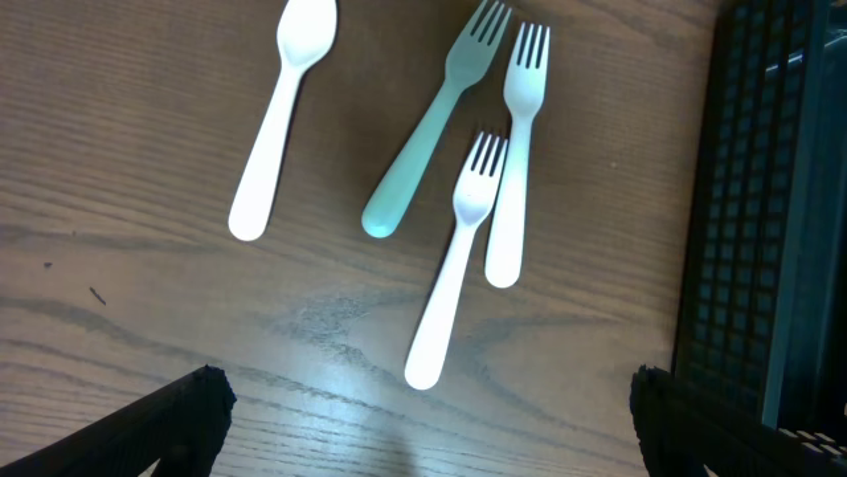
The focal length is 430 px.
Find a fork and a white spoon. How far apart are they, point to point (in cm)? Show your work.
Fork: at (474, 194), depth ≈ 26.6 cm
White spoon: at (301, 54), depth ≈ 25.7 cm
Difference in the image plane ≈ 13.3 cm
Depth difference = 26.6 - 25.7 = 0.9 cm
Straight-line distance = sqrt(difference in the image plane^2 + depth difference^2) = sqrt(13.3^2 + 0.9^2) = 13.3 cm
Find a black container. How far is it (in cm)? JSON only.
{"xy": [760, 355], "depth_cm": 20.7}
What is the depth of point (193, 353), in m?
0.260
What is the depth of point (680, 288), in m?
0.280
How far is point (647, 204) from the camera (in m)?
0.279
